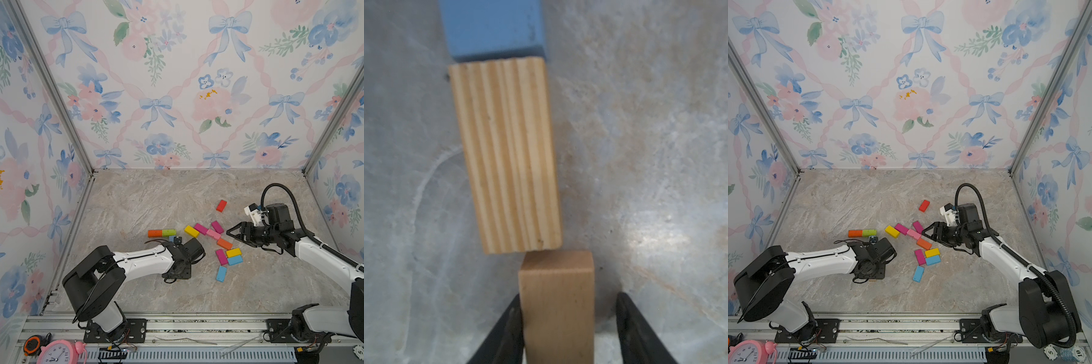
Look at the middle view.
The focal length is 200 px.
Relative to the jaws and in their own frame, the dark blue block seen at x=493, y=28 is two centimetres to the left, ten centimetres up and one centimetre forward.
